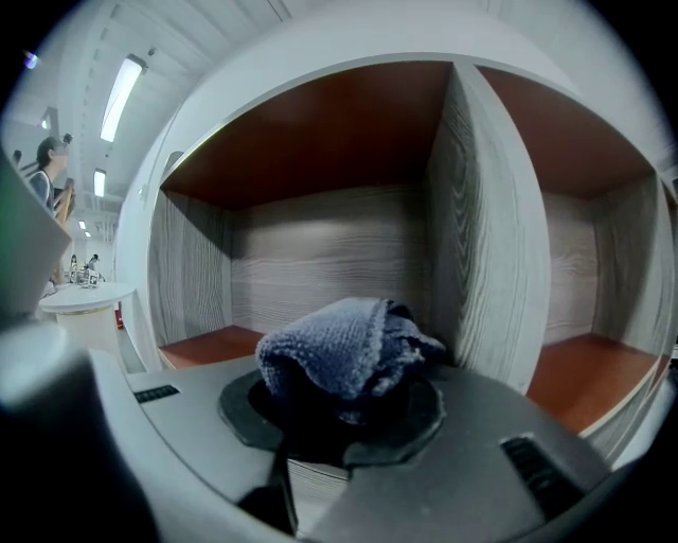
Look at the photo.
The distance between the lens and pixel x=244, y=247 is twenty-four centimetres.
The range from the camera to pixel x=390, y=265 is eighteen centimetres.
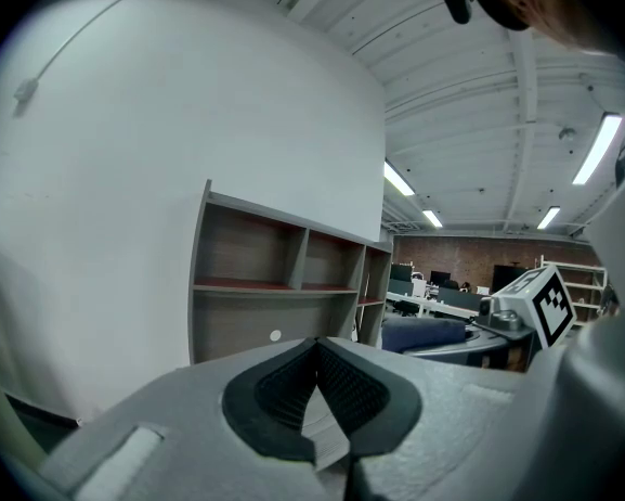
The distance between the lens and pixel x=185, y=163 is forty-three centimetres.
The range from the camera to pixel x=298, y=274 is fifty-four centimetres.
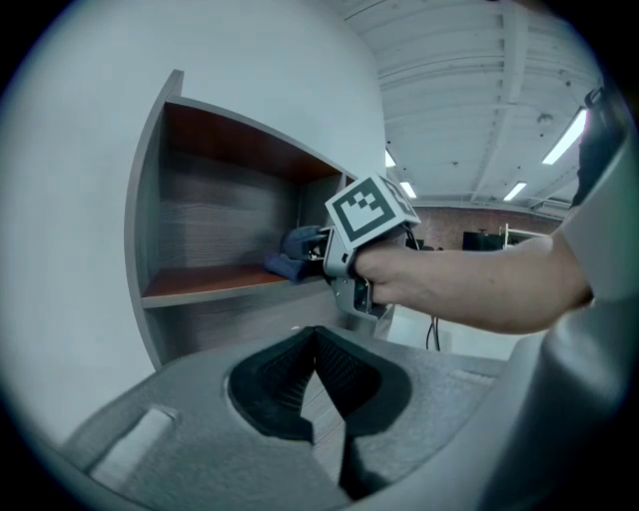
The distance between the lens and the cloth at x=287, y=266 is twenty-four centimetres.
The range from the camera to pixel x=305, y=135 is thirty-seven centimetres.
